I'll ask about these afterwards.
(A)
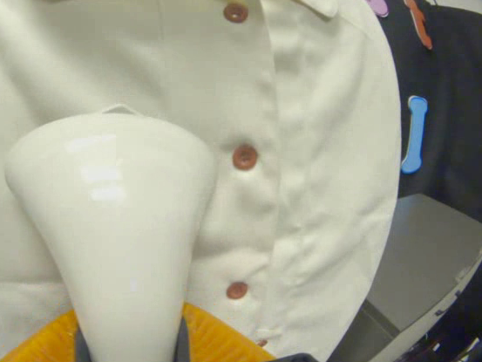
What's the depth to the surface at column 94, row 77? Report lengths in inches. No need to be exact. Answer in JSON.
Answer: {"estimate_in": 5}
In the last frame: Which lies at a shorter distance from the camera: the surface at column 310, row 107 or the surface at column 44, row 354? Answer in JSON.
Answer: {"estimate": "surface at column 44, row 354"}
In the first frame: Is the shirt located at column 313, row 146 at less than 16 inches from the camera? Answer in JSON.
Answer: {"estimate": true}
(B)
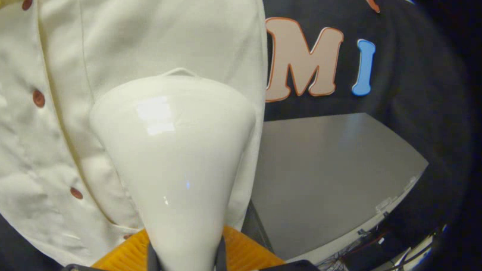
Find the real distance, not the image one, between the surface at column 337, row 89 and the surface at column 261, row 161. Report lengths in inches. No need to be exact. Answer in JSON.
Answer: {"estimate_in": 21}
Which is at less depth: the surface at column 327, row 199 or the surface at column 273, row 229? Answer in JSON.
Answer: {"estimate": "surface at column 273, row 229"}
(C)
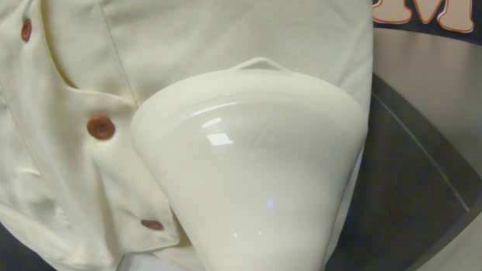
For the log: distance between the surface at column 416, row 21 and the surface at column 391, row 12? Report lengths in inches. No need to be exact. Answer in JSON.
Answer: {"estimate_in": 3}
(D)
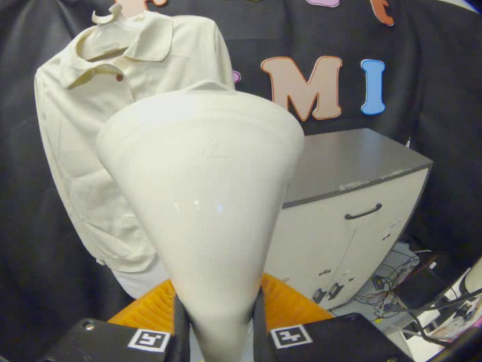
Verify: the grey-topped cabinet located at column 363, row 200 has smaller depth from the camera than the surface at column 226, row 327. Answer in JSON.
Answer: {"estimate": false}
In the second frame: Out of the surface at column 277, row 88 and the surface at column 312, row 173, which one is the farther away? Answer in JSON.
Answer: {"estimate": "surface at column 277, row 88"}
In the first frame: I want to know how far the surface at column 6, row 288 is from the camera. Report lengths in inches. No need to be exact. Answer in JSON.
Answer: {"estimate_in": 5}
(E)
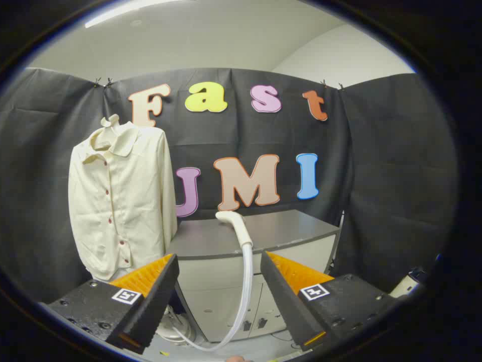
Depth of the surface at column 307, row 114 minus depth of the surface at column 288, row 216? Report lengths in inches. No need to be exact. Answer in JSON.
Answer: {"estimate_in": 10}
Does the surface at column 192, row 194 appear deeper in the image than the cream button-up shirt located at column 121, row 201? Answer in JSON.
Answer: {"estimate": true}
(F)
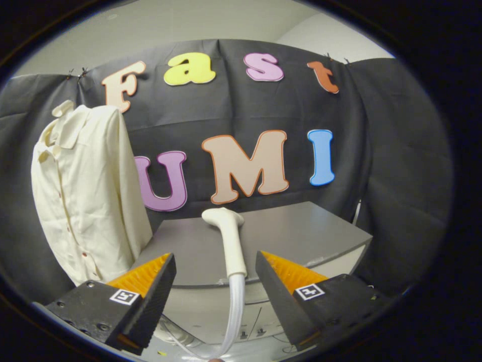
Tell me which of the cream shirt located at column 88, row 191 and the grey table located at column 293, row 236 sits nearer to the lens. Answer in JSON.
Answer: {"estimate": "cream shirt"}
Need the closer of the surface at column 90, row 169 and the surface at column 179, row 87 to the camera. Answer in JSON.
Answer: {"estimate": "surface at column 90, row 169"}
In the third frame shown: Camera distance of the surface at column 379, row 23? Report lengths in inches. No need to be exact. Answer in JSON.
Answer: {"estimate_in": 16}
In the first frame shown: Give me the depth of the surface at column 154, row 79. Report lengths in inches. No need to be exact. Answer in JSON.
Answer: {"estimate_in": 5}
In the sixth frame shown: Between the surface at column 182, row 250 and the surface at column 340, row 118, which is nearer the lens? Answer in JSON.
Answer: {"estimate": "surface at column 182, row 250"}
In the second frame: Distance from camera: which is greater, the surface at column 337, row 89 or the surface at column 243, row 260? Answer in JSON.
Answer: {"estimate": "surface at column 337, row 89"}
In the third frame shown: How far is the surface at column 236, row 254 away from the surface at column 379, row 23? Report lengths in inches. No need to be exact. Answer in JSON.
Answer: {"estimate_in": 21}
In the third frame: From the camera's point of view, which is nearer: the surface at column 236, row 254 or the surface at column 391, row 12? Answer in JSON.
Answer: {"estimate": "surface at column 236, row 254"}
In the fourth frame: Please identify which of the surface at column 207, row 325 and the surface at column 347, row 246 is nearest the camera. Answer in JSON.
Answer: {"estimate": "surface at column 207, row 325"}
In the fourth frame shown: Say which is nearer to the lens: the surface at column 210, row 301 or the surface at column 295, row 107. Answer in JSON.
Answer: {"estimate": "surface at column 210, row 301"}
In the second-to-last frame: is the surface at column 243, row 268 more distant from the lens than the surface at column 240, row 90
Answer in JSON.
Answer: {"estimate": false}
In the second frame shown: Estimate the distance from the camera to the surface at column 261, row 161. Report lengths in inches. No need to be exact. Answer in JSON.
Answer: {"estimate_in": 13}
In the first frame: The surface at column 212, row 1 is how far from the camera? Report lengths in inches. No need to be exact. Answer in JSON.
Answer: {"estimate_in": 5}
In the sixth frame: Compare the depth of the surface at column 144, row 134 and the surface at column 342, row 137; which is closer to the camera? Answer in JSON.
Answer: {"estimate": "surface at column 144, row 134"}
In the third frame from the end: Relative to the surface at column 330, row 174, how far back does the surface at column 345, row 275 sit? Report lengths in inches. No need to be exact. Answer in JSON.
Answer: {"estimate_in": 6}
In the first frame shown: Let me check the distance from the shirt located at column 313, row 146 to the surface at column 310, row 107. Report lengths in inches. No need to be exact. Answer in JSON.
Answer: {"estimate_in": 1}
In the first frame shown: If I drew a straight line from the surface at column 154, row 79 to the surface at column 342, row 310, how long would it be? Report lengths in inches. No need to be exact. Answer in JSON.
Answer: {"estimate_in": 11}
